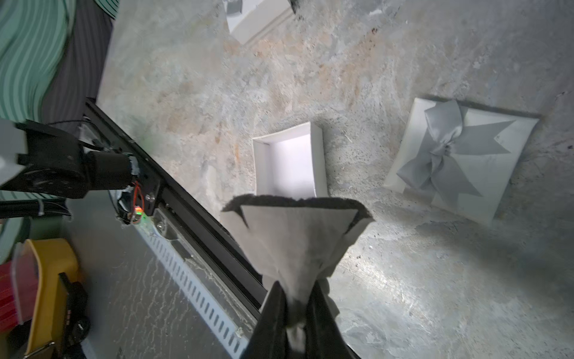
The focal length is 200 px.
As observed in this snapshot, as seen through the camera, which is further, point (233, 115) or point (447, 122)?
point (233, 115)

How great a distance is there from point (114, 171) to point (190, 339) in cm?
28.0

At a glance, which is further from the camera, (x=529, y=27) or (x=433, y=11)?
(x=433, y=11)

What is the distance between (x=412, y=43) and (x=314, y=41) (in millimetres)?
100

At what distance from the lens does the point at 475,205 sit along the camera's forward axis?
0.161 metres

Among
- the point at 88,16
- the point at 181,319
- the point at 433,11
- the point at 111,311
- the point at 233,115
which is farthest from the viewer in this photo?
the point at 88,16

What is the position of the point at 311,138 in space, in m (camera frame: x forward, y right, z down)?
(0.198, 0.019, -0.036)

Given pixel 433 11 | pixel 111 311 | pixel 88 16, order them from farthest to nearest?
pixel 88 16, pixel 111 311, pixel 433 11

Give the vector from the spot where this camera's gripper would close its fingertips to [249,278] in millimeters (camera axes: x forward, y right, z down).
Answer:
(162, -55, 69)

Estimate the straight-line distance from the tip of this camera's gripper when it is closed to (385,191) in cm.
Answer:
13.5

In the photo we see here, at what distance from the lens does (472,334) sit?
15.9 centimetres

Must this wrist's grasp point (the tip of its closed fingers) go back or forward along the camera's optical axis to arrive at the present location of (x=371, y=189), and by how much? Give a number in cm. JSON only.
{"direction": "forward", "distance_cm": 10.1}

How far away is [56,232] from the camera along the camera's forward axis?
0.551 meters

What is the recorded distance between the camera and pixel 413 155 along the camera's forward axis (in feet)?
0.594

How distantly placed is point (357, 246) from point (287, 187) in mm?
96

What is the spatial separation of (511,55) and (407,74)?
0.228 ft

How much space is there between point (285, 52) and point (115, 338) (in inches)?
23.00

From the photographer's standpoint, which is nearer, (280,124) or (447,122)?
(447,122)

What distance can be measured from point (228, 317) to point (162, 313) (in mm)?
153

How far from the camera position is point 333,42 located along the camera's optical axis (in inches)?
8.61

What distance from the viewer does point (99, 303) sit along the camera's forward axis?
440mm

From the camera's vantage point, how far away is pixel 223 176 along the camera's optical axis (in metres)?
0.286

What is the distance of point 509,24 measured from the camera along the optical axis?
155mm

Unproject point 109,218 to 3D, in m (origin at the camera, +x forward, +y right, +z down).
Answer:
(0.430, -0.390, 0.082)

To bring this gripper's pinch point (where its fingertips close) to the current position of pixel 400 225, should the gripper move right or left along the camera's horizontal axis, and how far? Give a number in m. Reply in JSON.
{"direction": "right", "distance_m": 0.098}

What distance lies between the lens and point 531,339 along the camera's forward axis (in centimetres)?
14.5

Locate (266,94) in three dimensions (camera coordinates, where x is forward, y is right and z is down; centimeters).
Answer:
(25.7, -3.2, -9.8)
